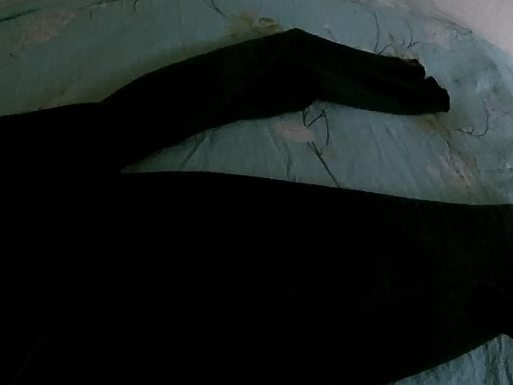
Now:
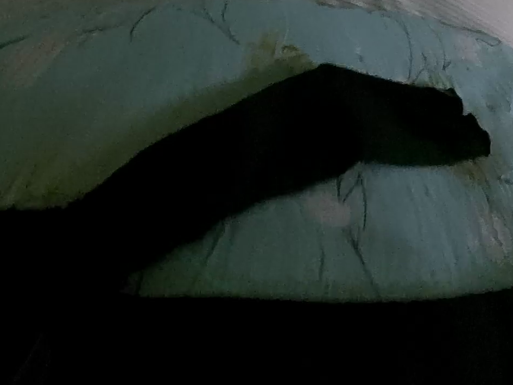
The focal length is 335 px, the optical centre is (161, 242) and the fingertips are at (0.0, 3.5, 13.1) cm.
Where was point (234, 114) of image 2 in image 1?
[215, 59]
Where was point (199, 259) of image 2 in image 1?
[181, 159]
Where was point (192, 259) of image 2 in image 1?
[176, 158]
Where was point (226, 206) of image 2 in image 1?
[206, 121]
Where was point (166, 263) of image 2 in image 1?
[152, 159]
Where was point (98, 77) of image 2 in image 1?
[103, 38]
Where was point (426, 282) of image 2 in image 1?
[387, 189]
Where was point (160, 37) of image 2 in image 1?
[157, 9]
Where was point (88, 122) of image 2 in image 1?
[91, 72]
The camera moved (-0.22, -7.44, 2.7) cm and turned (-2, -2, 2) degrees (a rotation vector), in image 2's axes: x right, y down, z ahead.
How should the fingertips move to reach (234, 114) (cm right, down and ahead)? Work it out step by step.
Match in image 1: (215, 59)
Lens distortion: too large to triangulate
Depth ≈ 21.0 cm
Right of the camera ≈ 4.9 cm
Down from the camera ≈ -8.6 cm
From the fingertips = (right, down, depth) - fingertips = (4.9, -8.6, 21.0) - (0.0, 3.5, 13.1) = (4.9, -12.1, 7.9) cm
Is that point where the fingertips would close? no
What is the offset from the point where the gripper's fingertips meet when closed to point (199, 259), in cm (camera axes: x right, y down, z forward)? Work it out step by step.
Match in image 1: (181, 159)
Lens distortion: small
Corrected for the turn = (181, 159) rotated by (2, 2, -2) degrees = (190, 145)
Disparity in y = 145 - 259 = -114 px
Pixels from centre = 145 - 242 = -97 px
Depth = (focal length · move down - pixels from centre · move ahead) / disparity = (335 · (-7.44) - (-97) · 2.7) / (-114) = (-2492.4 - (-261.9)) / (-114) = -2230.5 / (-114) = 19.6 cm
Right of the camera = (x - centre x) · depth / focal length = (199 - 161) · 19.6 / 335 = 2.2 cm
Down from the camera = (y - centre y) · depth / focal length = (259 - 242) · 19.6 / 335 = 1.0 cm
From the fingertips = (right, down, depth) - fingertips = (2.2, 1.0, 19.6) - (0.0, 3.5, 13.1) = (2.2, -2.5, 6.5) cm
Is that point where the fingertips would close? no
